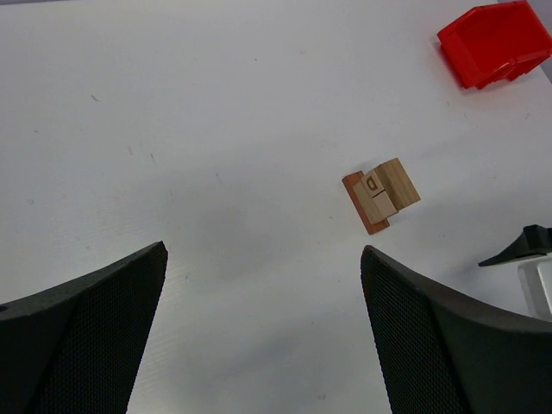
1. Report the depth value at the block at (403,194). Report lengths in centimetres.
40.3 cm.
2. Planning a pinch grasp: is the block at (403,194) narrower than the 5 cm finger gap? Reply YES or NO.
YES.
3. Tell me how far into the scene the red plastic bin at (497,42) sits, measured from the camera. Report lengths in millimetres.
676 mm.
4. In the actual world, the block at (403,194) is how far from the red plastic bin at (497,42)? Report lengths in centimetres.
51.5 cm.
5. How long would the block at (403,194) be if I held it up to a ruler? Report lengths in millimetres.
59 mm.
